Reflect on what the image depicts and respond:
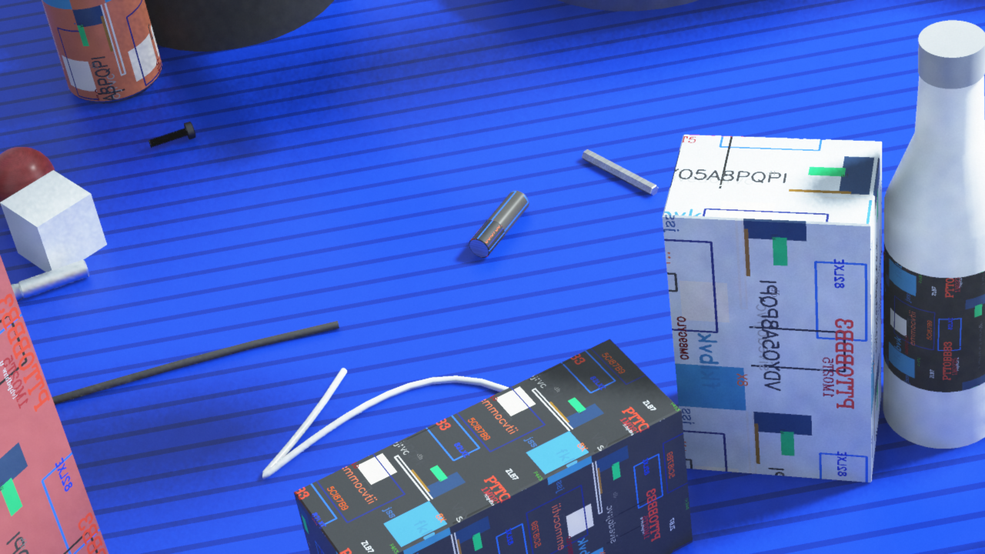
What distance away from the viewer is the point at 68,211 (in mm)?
1209

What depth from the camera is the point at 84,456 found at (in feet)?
3.596

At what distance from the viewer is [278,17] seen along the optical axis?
1393 mm

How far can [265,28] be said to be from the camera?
4.571 feet

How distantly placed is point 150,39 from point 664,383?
47.9cm

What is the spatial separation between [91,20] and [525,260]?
35.4cm

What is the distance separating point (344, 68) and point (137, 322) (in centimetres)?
27.1

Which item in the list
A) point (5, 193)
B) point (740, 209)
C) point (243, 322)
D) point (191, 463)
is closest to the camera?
point (740, 209)

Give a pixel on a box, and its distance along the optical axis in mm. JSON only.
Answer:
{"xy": [776, 303], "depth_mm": 945}

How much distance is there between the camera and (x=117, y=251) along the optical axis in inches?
48.62

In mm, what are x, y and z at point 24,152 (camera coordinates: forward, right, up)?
(1256, -295, 78)

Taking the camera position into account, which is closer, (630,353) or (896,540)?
(896,540)

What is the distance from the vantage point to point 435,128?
1.294 m

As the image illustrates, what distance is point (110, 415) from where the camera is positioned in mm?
1119

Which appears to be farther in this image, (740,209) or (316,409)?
(316,409)

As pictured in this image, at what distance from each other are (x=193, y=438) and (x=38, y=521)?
0.436 ft

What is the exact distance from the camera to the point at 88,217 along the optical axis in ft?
4.009

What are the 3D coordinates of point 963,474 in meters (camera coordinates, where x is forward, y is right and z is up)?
(1.007, 0.238, -0.100)
